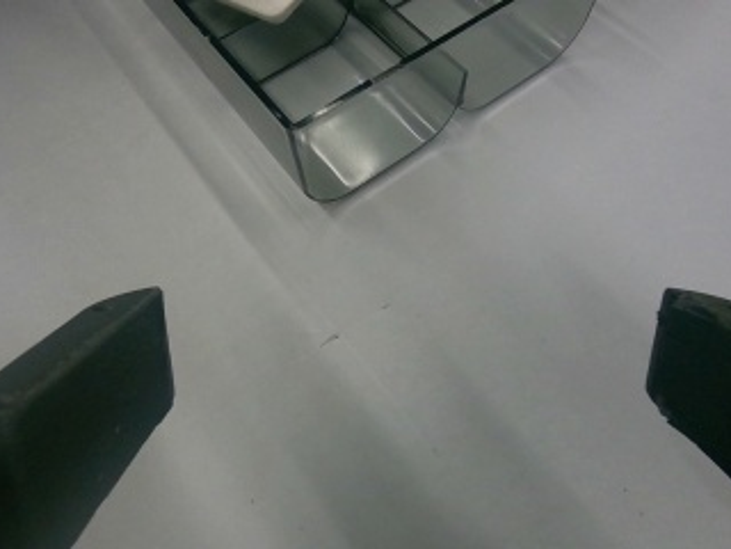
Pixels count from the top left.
1. Estimate the camera's range to pixel <510, 449>.
5.3 inches
2. Estimate the camera's range to pixel <620, 172>.
6.5 inches
3. Estimate the camera's range to pixel <419, 426>.
5.4 inches
4. Estimate the camera's range to pixel <188, 229>.
6.5 inches
